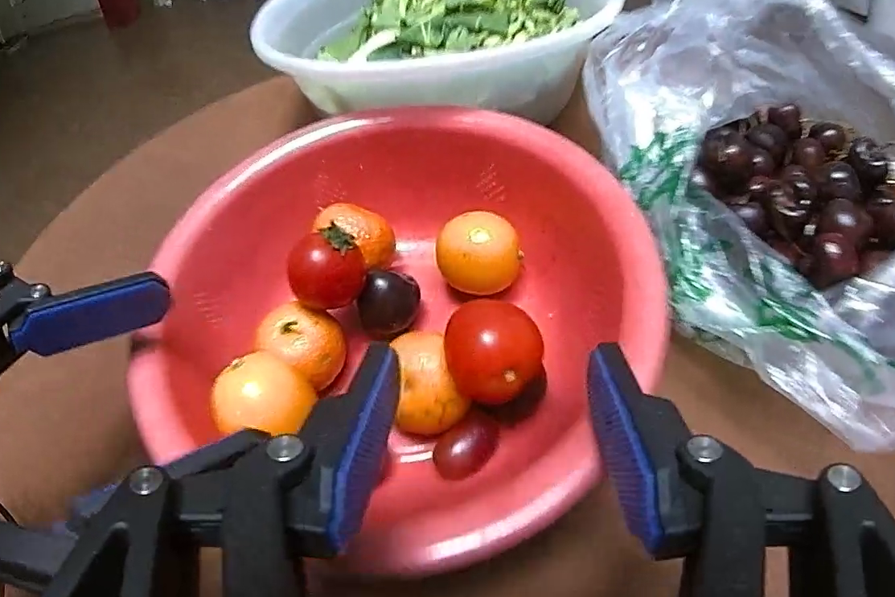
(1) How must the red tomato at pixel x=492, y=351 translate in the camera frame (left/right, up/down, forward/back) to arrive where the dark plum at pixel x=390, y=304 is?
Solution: left: 41 mm; up: 7 mm; forward: 47 mm
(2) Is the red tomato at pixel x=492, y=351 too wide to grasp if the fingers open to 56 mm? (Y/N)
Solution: N
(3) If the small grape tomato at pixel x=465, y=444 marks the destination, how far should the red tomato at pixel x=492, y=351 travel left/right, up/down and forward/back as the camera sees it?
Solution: left: 10 mm; down: 38 mm; forward: 14 mm
